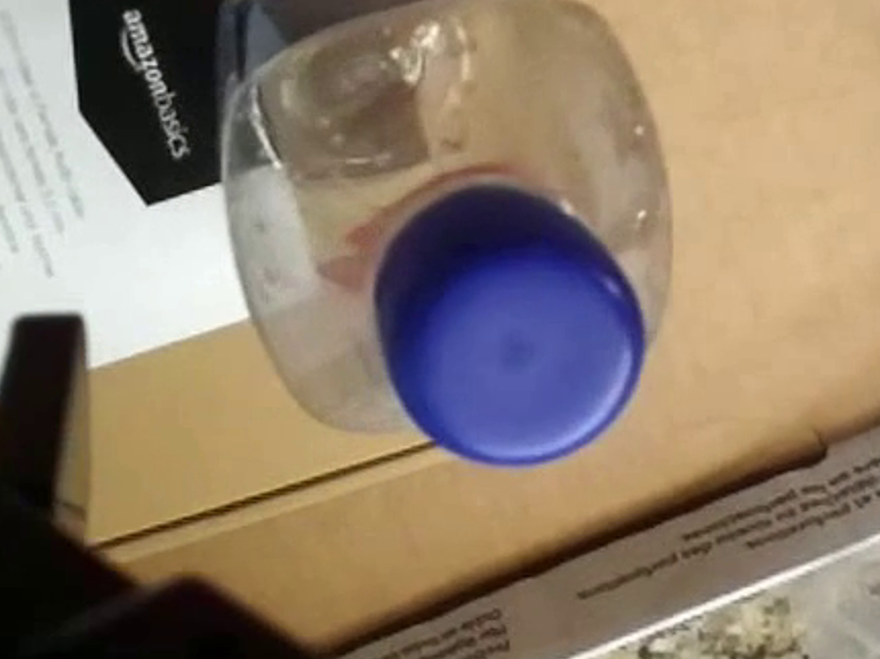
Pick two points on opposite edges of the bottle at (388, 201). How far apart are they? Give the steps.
True size ~ 6.2 cm
Opposite edges: (229, 205), (666, 195)
Apparent size = sqrt((666 - 229)**2 + (205 - 195)**2) = 437 px
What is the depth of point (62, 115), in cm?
34.5
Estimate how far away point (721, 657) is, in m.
0.432
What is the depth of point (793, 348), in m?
0.392
